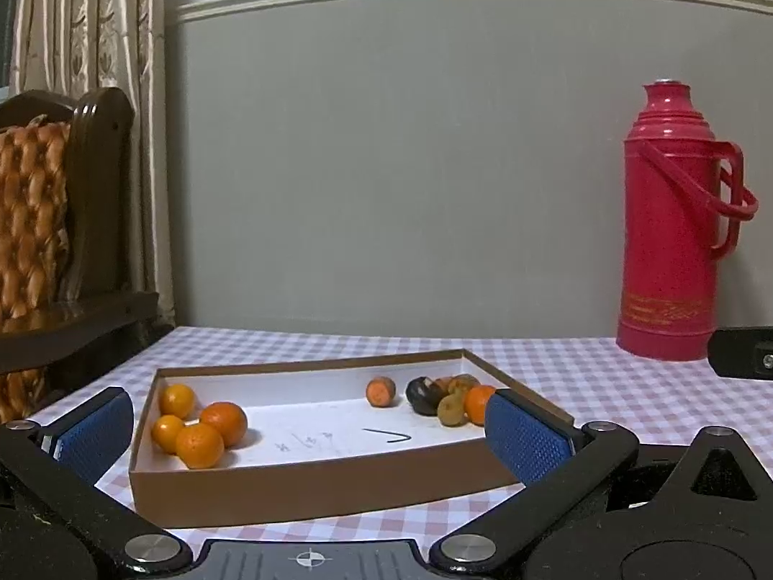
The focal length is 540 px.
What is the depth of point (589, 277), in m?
0.75
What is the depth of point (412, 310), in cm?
83.2
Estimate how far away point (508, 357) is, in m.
0.67
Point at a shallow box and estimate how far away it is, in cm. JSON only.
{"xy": [381, 465], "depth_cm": 34.4}
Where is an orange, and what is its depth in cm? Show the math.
Location: (196, 443)
Endpoints: (175, 445), (224, 445)
Size in the image = 224 - 175 = 49 px
True size ≈ 3.8 cm
Distance = focal length * true size / size in the image = 540 * 3.8 / 49 = 41.9 cm
